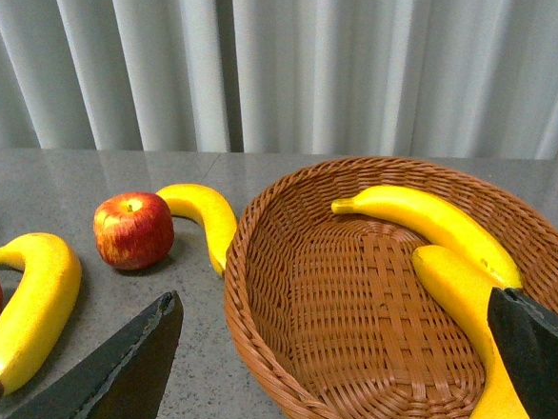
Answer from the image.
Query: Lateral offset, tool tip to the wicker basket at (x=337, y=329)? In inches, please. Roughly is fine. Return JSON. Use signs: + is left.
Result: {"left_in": -1}
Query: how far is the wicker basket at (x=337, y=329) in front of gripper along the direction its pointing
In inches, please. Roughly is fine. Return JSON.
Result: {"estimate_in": 5}
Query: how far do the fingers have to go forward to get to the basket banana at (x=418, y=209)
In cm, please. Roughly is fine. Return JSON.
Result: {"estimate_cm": 25}
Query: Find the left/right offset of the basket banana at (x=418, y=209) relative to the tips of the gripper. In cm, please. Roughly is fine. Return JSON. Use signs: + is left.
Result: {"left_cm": -11}
